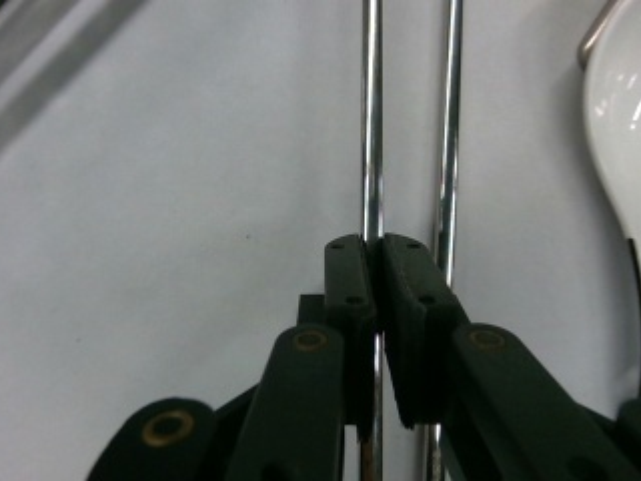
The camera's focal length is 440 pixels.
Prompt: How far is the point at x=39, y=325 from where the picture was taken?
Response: The depth is 0.130 metres.

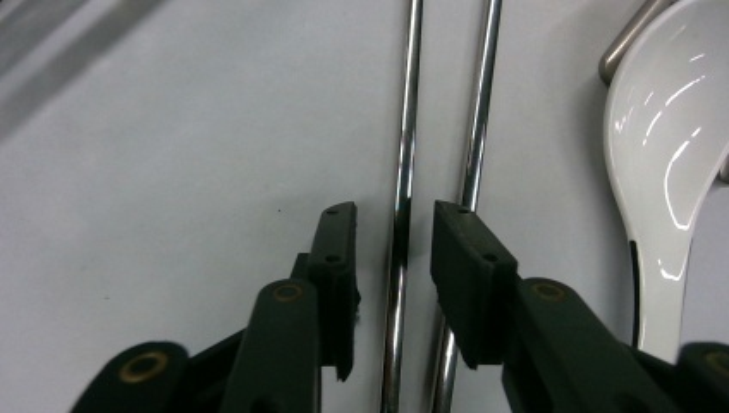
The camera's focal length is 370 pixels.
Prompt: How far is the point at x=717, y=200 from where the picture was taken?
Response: The depth is 0.123 metres.

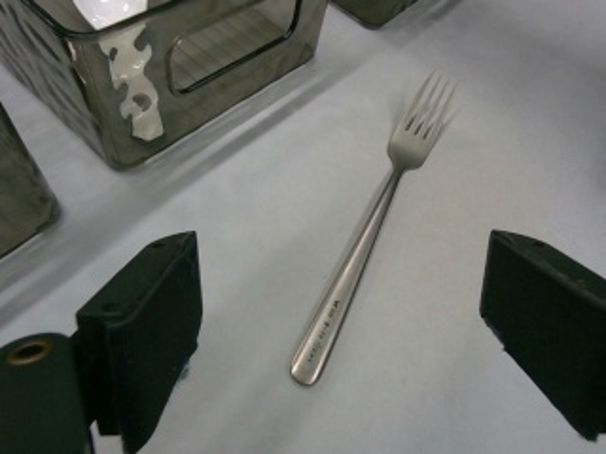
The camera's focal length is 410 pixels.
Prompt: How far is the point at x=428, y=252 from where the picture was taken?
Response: The depth is 0.209 metres.

